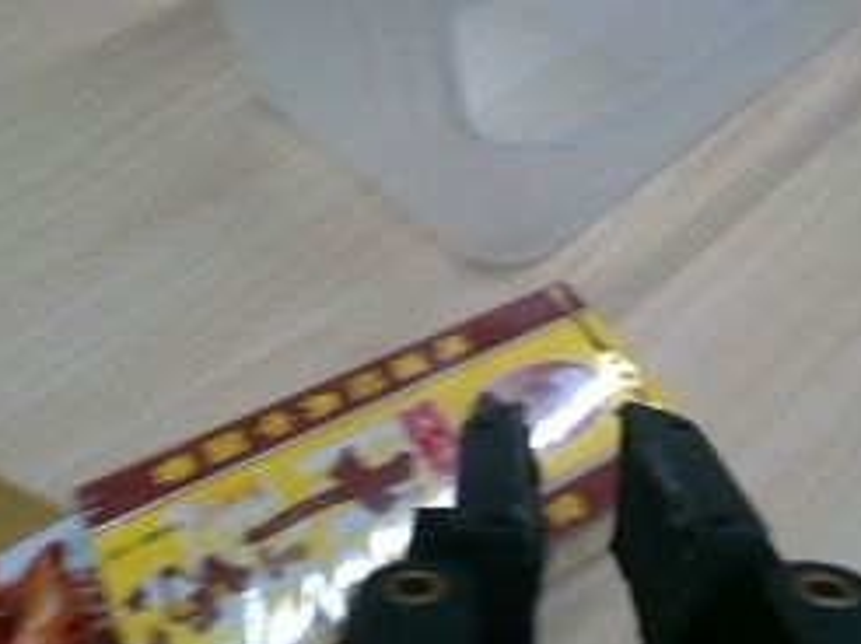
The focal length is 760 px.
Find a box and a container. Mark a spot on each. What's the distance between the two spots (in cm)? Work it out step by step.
Box: pixel (257, 516), depth ≈ 15.2 cm
Container: pixel (505, 106), depth ≈ 25.7 cm
Offset in the image plane ≈ 13.5 cm
Depth offset = 25.7 - 15.2 = 10.5 cm
Total distance = √(offset in the image plane² + depth offset²) = √(13.5² + 10.5²) = 17.1 cm
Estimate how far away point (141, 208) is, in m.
0.229
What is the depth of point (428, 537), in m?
0.081
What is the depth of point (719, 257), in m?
0.228
